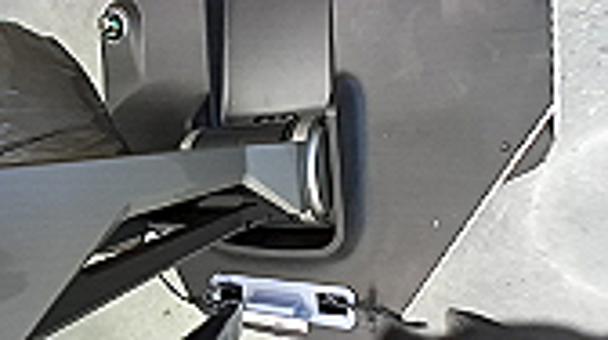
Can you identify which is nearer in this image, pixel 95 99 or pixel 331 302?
pixel 95 99

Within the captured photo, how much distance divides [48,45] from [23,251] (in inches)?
10.19

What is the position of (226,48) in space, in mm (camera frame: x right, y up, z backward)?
(-117, 185, -498)

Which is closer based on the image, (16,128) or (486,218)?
(16,128)

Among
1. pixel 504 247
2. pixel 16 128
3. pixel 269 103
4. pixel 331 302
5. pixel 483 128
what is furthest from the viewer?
pixel 504 247

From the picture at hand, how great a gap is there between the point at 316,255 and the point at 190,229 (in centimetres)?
18.1

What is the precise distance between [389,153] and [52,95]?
0.35m

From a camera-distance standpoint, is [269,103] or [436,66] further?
[269,103]

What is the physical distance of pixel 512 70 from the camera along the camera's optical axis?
0.33 meters

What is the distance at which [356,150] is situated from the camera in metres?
0.39

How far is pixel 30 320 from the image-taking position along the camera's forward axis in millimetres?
169

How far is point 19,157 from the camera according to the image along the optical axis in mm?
290

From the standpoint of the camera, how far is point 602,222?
0.58 m

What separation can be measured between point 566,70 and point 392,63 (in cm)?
38.2

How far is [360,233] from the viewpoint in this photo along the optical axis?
39.4 centimetres

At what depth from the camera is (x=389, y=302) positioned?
1.285 feet

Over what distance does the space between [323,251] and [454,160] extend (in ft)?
0.59

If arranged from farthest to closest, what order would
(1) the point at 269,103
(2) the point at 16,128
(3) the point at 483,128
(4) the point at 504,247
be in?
(4) the point at 504,247 → (1) the point at 269,103 → (3) the point at 483,128 → (2) the point at 16,128

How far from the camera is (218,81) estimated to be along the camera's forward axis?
1.618 feet

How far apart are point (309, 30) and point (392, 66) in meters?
0.14

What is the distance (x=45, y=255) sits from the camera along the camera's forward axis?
17.3 centimetres

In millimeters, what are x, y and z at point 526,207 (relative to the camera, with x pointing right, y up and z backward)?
(420, -72, -615)

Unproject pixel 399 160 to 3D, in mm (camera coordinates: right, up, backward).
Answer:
(111, 10, -375)
